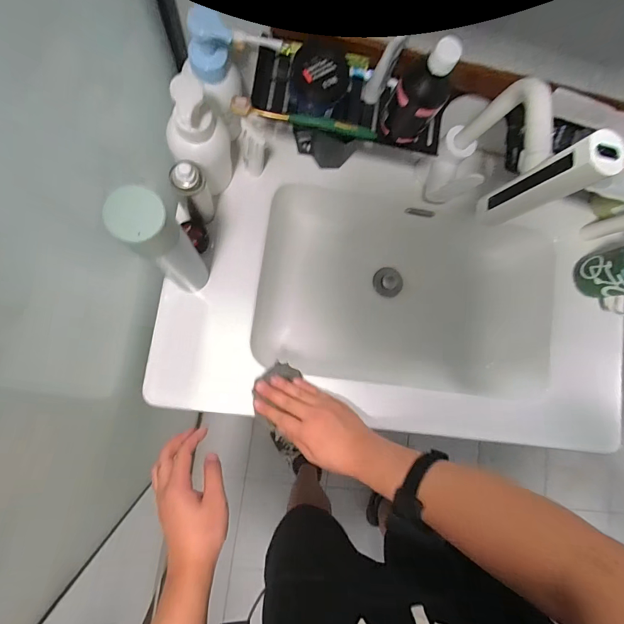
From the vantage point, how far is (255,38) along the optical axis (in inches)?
17.55

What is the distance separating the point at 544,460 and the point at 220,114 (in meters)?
1.758

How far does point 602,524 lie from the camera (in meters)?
1.615

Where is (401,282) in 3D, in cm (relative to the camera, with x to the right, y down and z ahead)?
(18.3, -6.2, 73.1)

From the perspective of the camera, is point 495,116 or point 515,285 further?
point 515,285

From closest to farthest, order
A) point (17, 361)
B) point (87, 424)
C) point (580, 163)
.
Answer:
point (580, 163) → point (17, 361) → point (87, 424)

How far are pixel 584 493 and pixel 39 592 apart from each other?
205.3 cm

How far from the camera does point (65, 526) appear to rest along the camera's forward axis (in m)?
0.439

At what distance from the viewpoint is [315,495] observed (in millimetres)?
991

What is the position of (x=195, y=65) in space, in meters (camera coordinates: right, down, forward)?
(-0.142, -0.300, 0.432)

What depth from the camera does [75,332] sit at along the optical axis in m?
0.479

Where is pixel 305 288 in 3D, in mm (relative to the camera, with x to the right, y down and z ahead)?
(-13, -48, 716)

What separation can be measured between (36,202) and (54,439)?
0.289 m

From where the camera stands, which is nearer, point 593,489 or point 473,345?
point 473,345

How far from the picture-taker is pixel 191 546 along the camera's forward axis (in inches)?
15.84

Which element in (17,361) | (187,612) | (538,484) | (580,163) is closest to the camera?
(580,163)

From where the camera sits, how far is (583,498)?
164.0 centimetres

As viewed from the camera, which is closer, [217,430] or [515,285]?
[515,285]

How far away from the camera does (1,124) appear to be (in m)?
0.361

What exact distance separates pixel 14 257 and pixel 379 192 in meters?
0.544

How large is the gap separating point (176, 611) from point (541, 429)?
60.7 centimetres

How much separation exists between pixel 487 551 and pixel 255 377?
35.0 centimetres

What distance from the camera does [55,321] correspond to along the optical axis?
0.453m
